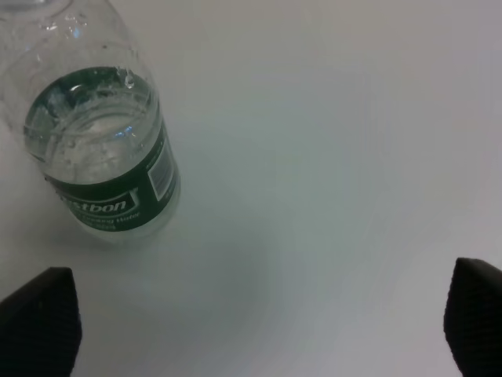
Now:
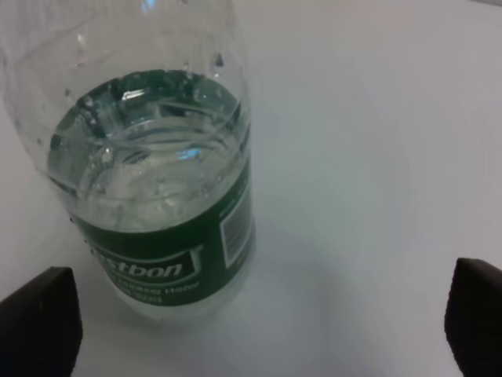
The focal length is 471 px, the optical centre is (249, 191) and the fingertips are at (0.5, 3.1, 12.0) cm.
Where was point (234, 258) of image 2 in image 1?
[162, 194]
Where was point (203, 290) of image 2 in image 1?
[143, 218]
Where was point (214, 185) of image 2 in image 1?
[139, 150]
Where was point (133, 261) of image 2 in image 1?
[91, 202]
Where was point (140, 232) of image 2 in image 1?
[94, 183]
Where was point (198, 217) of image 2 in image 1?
[131, 170]
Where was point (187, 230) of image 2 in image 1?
[125, 179]
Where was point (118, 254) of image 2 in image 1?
[80, 198]
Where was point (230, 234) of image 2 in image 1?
[156, 178]
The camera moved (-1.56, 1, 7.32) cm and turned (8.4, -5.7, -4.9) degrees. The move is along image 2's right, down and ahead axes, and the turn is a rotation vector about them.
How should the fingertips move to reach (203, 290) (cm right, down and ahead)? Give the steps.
In image 1: (143, 218)
Lens distortion: small, but the point shifts too little to triangulate reliably
Depth by eye ≈ 16.4 cm
Right of the camera = (x - centre x) * depth / focal length = (203 - 249) * 16.4 / 471 = -1.6 cm
Down from the camera = (y - centre y) * depth / focal length = (290 - 191) * 16.4 / 471 = 3.4 cm
From the fingertips = (right, down, depth) - fingertips = (-1.6, 3.4, 16.4) - (0.5, 3.1, 12.0) = (-2.1, 0.3, 4.4) cm
Is that point where the fingertips would close? no
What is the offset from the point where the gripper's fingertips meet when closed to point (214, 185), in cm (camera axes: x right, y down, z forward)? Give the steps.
In image 1: (139, 150)
Lens distortion: small
Without the rotation = (139, 150) rotated by (-8.4, 5.7, 4.9) degrees = (189, 212)
Disparity in y = 212 - 185 = 27 px
Pixels from centre = 212 - 191 = 21 px
Depth = (focal length * move down - pixels from centre * move ahead) / disparity = (471 * 1 - 21 * 7.32) / 27 = (471 - 153.72) / 27 = 317.28 / 27 = 11.8 cm
Right of the camera = (x - centre x) * depth / focal length = (214 - 249) * 11.8 / 471 = -0.9 cm
Down from the camera = (y - centre y) * depth / focal length = (185 - 191) * 11.8 / 471 = -0.2 cm
From the fingertips = (right, down, depth) - fingertips = (-0.9, -0.2, 11.8) - (0.5, 3.1, 12.0) = (-1.4, -3.3, -0.2) cm
Is that point where the fingertips would close? no
